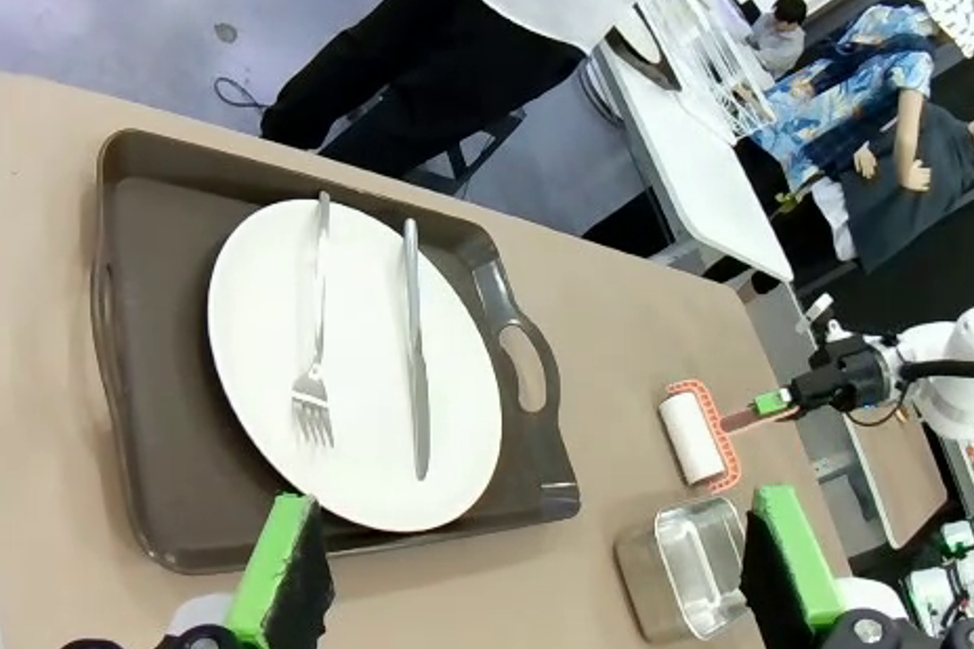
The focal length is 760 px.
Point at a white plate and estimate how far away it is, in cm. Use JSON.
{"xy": [362, 488], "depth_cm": 47.6}
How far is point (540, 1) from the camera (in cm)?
106.0
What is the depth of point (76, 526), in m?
0.334
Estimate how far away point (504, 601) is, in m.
0.541
